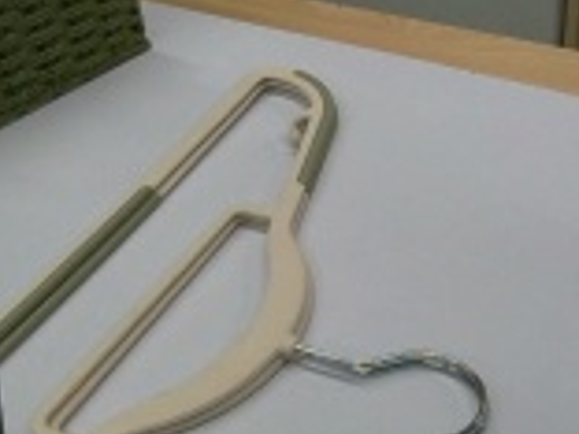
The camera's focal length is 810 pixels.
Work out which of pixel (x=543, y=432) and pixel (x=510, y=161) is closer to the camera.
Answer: pixel (x=543, y=432)
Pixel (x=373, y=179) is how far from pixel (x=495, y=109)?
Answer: around 3.7 inches
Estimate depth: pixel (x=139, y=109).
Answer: around 20.0 inches
